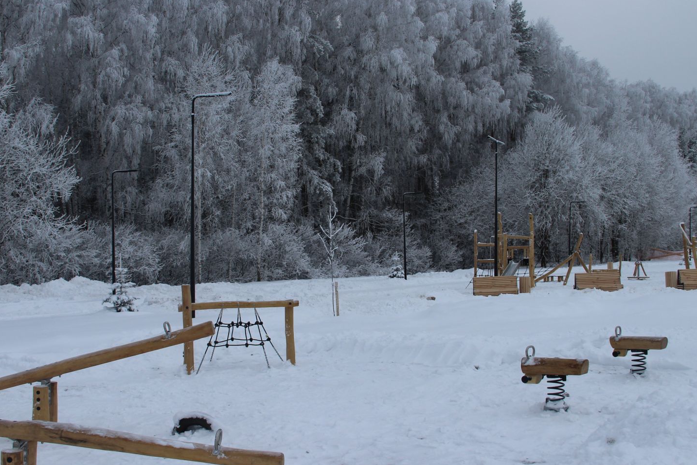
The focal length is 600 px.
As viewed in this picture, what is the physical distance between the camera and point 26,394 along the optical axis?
7.29m

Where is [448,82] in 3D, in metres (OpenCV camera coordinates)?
(6.29, -9.40, 38.32)

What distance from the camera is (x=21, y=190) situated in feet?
78.8

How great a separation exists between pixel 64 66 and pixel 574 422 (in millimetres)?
30796

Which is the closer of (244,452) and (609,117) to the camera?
(244,452)

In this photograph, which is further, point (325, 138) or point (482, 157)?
point (482, 157)

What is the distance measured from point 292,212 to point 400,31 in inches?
500

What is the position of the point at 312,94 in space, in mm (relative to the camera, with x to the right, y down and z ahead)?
(-2044, -7766, 34073)

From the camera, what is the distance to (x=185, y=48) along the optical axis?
30.6 metres

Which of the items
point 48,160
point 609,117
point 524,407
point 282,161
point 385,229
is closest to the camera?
point 524,407

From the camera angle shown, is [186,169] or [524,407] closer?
[524,407]

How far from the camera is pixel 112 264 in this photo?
960 inches

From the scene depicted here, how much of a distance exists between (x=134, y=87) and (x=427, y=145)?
760 inches

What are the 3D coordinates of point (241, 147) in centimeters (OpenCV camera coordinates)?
(-540, -425, 3007)

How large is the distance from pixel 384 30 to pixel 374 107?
4469mm

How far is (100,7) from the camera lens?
93.5 feet

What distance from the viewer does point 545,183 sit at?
3795 cm

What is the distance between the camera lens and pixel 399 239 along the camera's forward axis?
37403 mm

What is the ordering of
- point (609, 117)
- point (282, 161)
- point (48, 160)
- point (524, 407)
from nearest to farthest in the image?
point (524, 407) < point (48, 160) < point (282, 161) < point (609, 117)

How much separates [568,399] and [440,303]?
30.6ft

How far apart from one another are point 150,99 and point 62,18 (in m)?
5.43

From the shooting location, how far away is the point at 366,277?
3027 centimetres

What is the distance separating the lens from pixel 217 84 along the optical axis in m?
28.7
